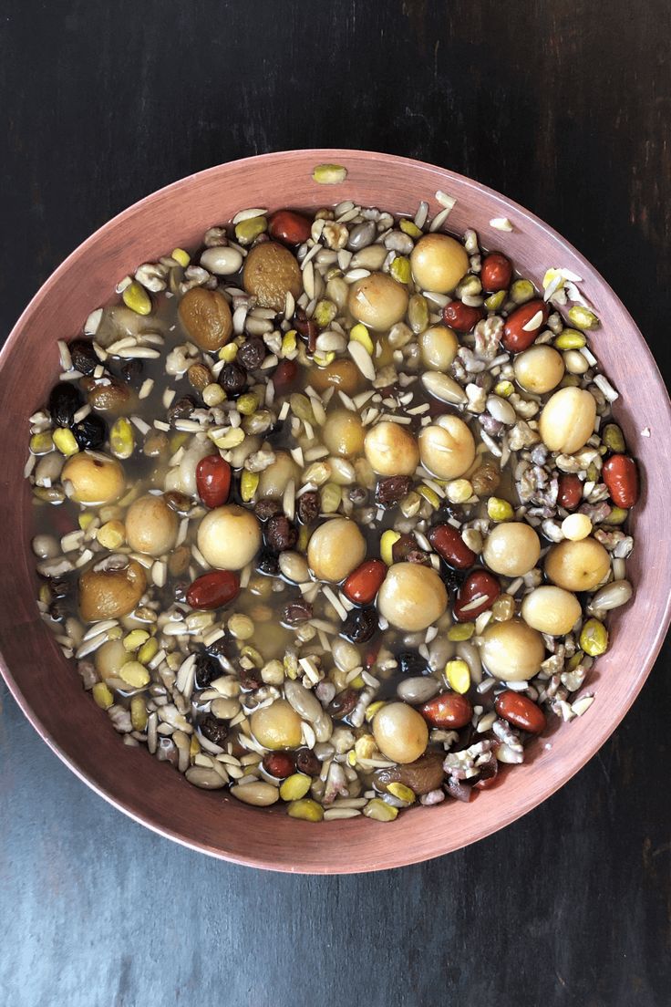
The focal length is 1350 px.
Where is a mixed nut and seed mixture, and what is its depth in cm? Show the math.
Position in the image: (333, 509)
Edge pixels: (328, 206), (338, 815)
Size in pixels = √((338 - 328)² + (815 - 206)²) = 609 px
Actual size ≈ 29.5 cm
Distance from the camera = focal length × actual size / size in pixels = 1350 × 29.5 / 609 = 65.4 cm
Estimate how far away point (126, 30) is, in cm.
69.2
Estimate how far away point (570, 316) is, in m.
0.651
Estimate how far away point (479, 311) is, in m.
0.668
